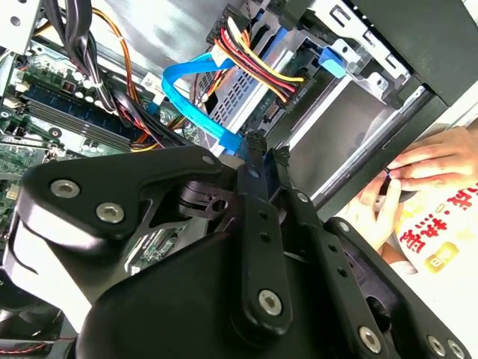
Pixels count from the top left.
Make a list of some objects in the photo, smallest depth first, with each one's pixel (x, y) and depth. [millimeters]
1. black cable bundle: [72, 25], 167 mm
2. black cable bundle: [162, 134], 260 mm
3. green motherboard: [49, 111], 262 mm

